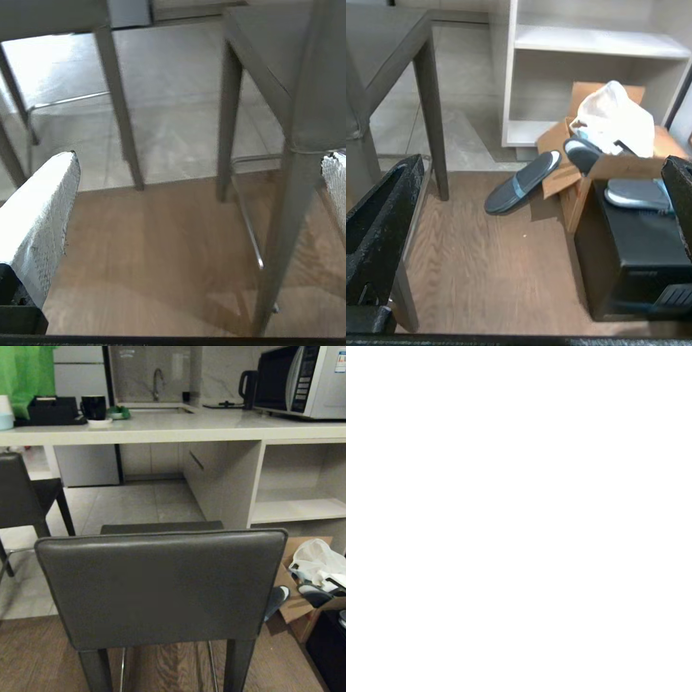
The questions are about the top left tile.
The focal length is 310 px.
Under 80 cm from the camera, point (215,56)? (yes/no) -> No
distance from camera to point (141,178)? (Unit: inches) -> 40.1 in
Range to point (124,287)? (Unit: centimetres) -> 79.5 cm
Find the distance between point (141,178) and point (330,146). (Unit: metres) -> 0.739 m
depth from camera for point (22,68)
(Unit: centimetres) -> 188.5 cm
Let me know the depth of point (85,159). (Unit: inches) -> 47.4 in
